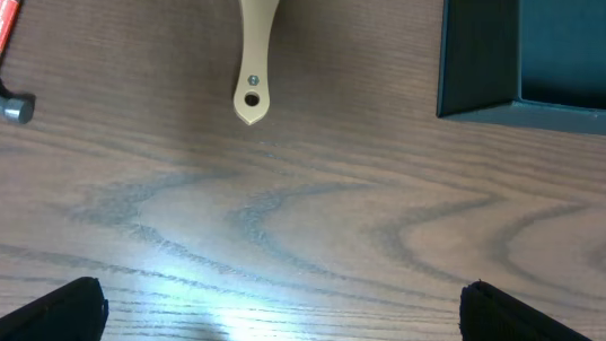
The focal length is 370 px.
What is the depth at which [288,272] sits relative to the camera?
27.1 cm

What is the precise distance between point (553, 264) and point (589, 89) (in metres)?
0.152

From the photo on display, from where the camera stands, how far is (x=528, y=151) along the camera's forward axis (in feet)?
1.027

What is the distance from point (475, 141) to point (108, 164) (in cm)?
28.0

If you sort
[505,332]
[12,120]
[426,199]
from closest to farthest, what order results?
[505,332] → [12,120] → [426,199]

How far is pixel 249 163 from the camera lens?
0.265m

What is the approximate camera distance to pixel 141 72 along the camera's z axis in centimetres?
24.9

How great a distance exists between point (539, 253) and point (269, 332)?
23.4 cm

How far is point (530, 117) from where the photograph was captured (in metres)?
0.259

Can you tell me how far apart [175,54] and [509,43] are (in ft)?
0.710

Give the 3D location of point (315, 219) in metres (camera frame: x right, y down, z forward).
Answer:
(0.009, 0.037, 0.275)

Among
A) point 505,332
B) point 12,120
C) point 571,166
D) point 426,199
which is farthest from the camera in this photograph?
point 571,166

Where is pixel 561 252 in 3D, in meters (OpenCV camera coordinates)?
(0.219, 0.070, 0.320)

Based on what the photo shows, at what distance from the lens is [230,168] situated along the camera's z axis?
10.32 inches

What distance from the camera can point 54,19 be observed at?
23.7 cm

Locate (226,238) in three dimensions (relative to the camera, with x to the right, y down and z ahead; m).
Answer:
(-0.056, 0.049, 0.261)

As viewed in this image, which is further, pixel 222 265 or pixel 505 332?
pixel 222 265

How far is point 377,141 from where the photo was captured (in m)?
0.285

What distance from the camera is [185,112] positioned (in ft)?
0.838

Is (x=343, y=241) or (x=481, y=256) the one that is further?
(x=481, y=256)

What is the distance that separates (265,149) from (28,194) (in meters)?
0.163

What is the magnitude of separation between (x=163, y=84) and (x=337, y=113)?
128mm

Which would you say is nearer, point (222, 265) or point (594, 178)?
point (222, 265)
